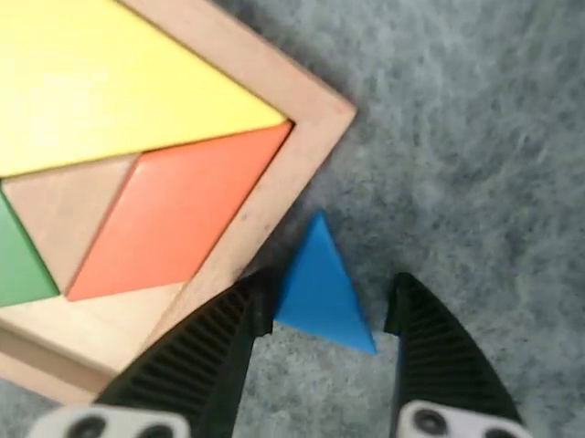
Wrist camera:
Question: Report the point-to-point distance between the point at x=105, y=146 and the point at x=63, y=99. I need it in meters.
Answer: 0.013 meters

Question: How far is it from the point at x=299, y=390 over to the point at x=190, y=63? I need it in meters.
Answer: 0.105 meters

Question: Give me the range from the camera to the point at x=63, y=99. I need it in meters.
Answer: 0.089 meters

